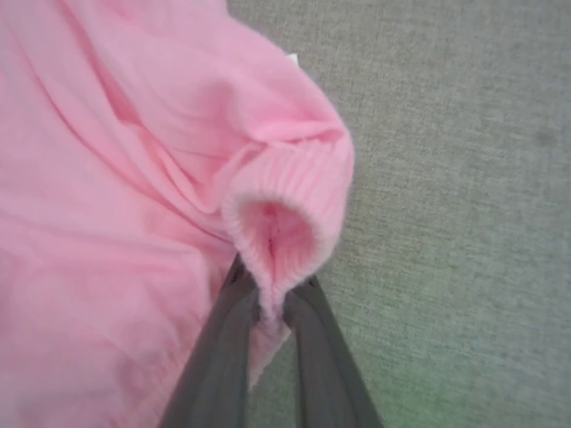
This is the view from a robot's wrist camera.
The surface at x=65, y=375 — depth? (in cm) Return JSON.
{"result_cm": 9.1}
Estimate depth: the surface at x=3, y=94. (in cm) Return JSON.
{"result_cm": 10.2}
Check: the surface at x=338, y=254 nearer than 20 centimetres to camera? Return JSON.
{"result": true}
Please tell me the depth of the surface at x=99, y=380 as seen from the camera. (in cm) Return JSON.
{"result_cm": 9.1}
